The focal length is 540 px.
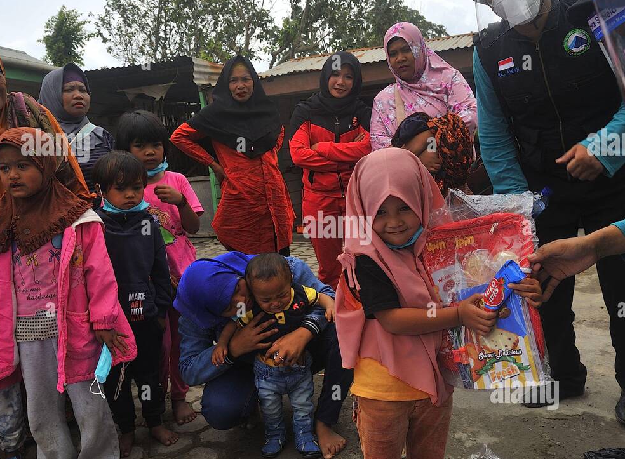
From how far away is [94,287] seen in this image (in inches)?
96.6

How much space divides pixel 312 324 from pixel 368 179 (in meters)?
1.13

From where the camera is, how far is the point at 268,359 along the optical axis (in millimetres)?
2553

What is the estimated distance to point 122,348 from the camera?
247 centimetres

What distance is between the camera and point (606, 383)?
280 cm

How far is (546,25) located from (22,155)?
234cm

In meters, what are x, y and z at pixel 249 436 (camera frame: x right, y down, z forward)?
(-0.32, 1.07, 2.74)

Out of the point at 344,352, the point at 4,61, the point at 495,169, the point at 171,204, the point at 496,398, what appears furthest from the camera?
the point at 4,61

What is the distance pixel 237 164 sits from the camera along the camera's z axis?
3848 mm

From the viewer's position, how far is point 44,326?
8.04ft

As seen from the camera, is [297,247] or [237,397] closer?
[237,397]

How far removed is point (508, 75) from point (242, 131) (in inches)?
77.2

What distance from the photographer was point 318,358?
2.73m

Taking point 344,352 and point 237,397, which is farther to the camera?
point 237,397

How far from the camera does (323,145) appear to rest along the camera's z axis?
3.65m

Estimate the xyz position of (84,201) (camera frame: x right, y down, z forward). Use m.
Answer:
(-1.07, -0.13, 2.59)

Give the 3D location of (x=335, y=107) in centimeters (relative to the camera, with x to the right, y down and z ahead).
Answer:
(16, -83, 372)

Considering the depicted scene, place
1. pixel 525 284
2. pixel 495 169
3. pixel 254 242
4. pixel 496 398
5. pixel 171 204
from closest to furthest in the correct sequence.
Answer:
pixel 525 284 < pixel 496 398 < pixel 495 169 < pixel 171 204 < pixel 254 242

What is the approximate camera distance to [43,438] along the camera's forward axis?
247 centimetres

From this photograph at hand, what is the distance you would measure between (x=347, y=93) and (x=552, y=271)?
242cm

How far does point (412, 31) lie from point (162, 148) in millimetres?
1635

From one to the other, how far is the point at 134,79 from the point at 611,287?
339 inches

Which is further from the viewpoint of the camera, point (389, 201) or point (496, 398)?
point (496, 398)
